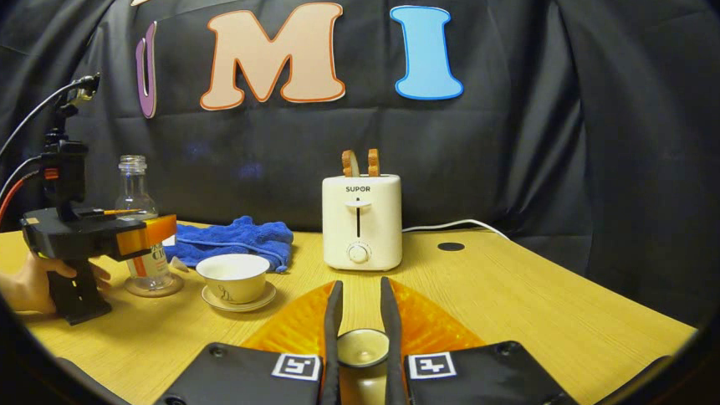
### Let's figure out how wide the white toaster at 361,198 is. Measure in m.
0.124

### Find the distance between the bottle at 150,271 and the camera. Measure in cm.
23.9

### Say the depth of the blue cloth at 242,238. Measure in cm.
40.2

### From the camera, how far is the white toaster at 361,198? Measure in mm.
392

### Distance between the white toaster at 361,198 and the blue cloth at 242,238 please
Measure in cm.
21.8

